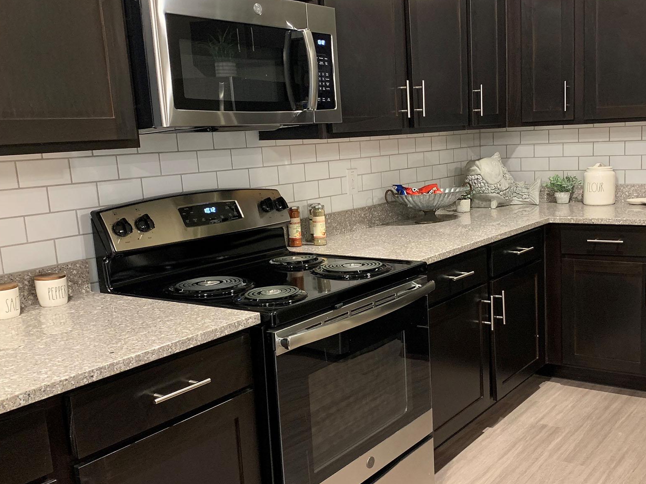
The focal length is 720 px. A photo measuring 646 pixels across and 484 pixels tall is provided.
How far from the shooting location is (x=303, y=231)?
3.11 meters

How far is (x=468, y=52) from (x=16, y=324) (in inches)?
98.1

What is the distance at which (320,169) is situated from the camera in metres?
3.23

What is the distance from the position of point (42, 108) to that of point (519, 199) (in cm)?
282

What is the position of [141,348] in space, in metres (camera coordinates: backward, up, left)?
(-1.64, -0.24, 0.41)

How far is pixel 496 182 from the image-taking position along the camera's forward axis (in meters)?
3.98

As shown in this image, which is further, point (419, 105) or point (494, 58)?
point (494, 58)

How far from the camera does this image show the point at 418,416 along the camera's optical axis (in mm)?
2508

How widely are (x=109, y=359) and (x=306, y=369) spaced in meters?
0.60

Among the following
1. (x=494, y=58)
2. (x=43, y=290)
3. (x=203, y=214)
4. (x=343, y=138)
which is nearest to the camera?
(x=43, y=290)

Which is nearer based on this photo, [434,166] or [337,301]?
[337,301]

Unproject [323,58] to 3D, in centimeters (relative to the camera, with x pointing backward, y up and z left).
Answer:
(-260, 66, 0)

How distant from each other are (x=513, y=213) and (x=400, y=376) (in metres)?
1.63

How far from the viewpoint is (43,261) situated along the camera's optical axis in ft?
7.29

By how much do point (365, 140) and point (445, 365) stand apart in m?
1.23

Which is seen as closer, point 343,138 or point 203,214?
point 203,214

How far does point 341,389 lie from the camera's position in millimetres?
2134

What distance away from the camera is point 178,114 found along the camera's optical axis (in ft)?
6.82

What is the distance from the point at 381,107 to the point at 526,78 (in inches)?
51.3

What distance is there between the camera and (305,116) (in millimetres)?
2518

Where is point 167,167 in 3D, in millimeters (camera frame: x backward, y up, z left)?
(-2548, 257, 537)

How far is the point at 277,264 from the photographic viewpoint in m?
2.58

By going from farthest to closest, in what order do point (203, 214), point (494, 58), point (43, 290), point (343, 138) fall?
point (494, 58)
point (343, 138)
point (203, 214)
point (43, 290)
